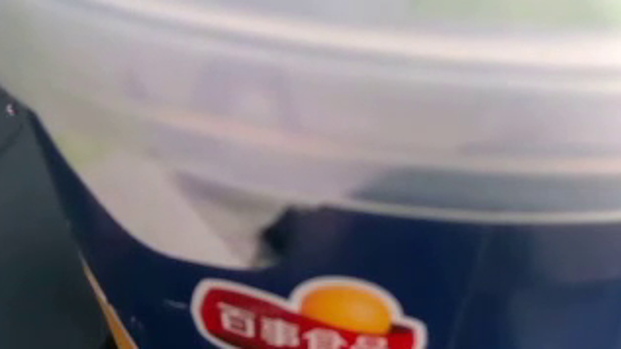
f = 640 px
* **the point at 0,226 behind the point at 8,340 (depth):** 4.3 cm
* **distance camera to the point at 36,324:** 27.8 cm
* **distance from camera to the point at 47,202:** 32.8 cm
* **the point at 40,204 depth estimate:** 32.7 cm
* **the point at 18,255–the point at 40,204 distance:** 3.4 cm
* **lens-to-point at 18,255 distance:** 30.3 cm
